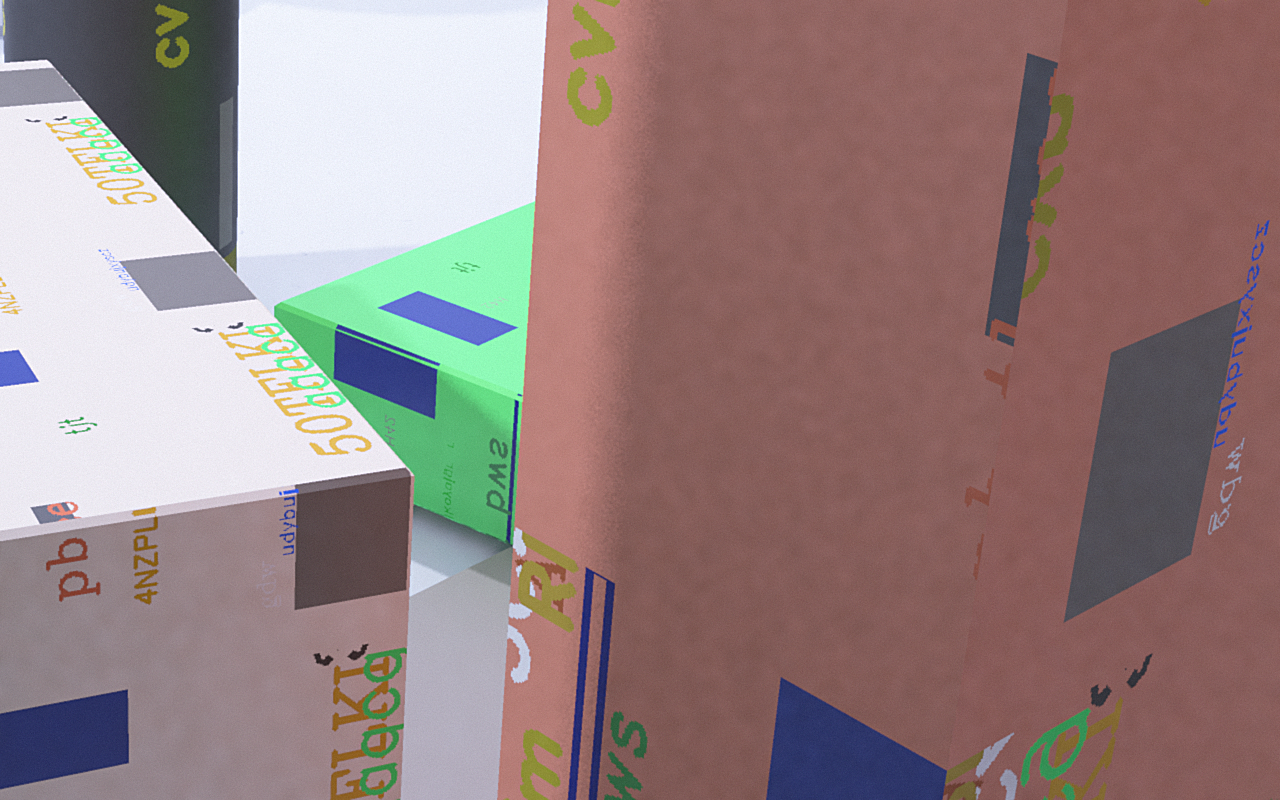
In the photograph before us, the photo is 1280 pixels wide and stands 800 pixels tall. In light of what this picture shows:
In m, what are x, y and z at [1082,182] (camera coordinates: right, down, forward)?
(0.034, -0.017, 0.187)

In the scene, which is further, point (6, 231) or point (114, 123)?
point (114, 123)

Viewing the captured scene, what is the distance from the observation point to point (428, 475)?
404mm

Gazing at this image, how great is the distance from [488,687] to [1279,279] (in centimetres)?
17.1

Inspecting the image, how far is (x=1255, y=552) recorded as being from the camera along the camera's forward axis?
234 mm

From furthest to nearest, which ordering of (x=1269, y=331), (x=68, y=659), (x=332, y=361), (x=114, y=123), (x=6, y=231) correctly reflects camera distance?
(x=114, y=123) → (x=332, y=361) → (x=6, y=231) → (x=68, y=659) → (x=1269, y=331)

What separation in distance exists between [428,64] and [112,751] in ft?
1.291

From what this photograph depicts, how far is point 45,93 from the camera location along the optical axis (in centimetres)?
37.3

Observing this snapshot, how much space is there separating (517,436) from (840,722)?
7.15 inches

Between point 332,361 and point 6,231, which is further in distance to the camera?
point 332,361

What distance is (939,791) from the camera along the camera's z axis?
206 mm

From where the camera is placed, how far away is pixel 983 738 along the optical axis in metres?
0.208

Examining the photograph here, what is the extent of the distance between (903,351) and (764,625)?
0.108 ft

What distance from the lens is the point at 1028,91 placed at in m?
0.181

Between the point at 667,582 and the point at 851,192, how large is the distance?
46 mm

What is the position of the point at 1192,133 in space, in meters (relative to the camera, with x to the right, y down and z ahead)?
(0.045, -0.022, 0.197)

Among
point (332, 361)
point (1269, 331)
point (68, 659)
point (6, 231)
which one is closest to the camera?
point (1269, 331)

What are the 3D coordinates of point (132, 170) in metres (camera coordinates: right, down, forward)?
(-0.072, -0.033, 0.345)

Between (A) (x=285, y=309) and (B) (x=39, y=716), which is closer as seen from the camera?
(B) (x=39, y=716)

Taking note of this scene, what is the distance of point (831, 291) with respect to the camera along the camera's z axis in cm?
20.0

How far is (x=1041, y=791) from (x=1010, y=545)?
32mm

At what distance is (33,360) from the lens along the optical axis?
0.286m

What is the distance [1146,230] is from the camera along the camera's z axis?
7.75 inches
